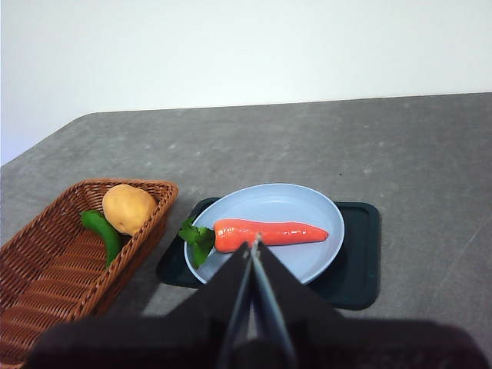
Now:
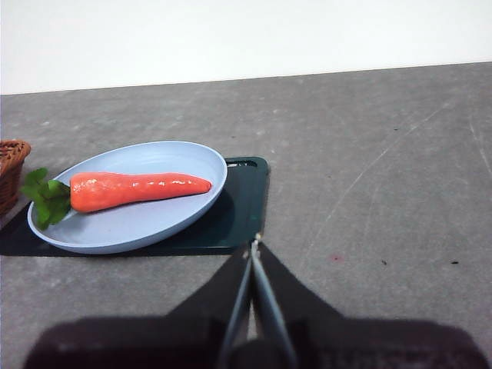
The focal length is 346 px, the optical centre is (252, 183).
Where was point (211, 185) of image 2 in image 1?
[327, 235]
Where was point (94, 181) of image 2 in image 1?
[233, 229]
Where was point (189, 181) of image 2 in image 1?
[309, 231]
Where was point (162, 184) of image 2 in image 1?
[287, 233]
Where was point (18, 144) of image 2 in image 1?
[169, 186]
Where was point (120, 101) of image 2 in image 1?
[231, 123]
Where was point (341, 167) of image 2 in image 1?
[455, 222]
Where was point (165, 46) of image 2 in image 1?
[272, 71]
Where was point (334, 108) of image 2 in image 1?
[444, 144]
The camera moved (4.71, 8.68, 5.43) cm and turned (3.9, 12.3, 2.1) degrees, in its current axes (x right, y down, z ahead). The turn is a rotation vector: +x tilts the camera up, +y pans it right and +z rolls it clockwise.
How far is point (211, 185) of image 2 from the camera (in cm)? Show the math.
In image 1: (327, 235)
Lens distortion: small
Without the rotation = (327, 235) rotated by (-3.9, -12.3, -2.1) degrees = (254, 257)
Disparity in y = 257 − 185 = 72 px
Pixels from centre = 257 − 183 = 74 px
Depth = (focal length × move down − pixels from centre × move ahead) / disparity = (346 × 8.68 − 74 × 5.43) / 72 = (3003.28 − 401.82) / 72 = 2601.46 / 72 = 36.1 cm
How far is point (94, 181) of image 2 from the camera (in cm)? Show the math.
In image 1: (233, 229)
Lens distortion: small
Without the rotation = (233, 229) rotated by (-3.9, -12.3, -2.1) degrees = (158, 258)
Disparity in y = 258 − 181 = 77 px
Pixels from centre = 258 − 183 = 75 px
Depth = (focal length × move down − pixels from centre × move ahead) / disparity = (346 × 8.68 − 75 × 5.43) / 77 = (3003.28 − 407.25) / 77 = 2596.03 / 77 = 33.7 cm
